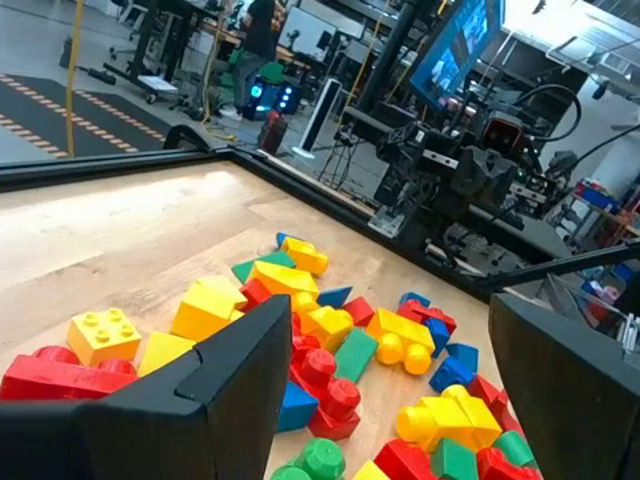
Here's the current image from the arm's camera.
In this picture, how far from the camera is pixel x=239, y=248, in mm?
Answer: Depth: 527 millimeters.
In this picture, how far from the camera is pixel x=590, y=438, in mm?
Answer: Depth: 65 millimeters.
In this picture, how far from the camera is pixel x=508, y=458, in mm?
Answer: Depth: 352 millimeters.
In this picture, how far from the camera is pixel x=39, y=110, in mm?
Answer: Depth: 3018 millimeters.
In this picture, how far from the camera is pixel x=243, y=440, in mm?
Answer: Depth: 74 millimeters.
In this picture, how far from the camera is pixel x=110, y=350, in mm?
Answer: Depth: 283 millimeters.
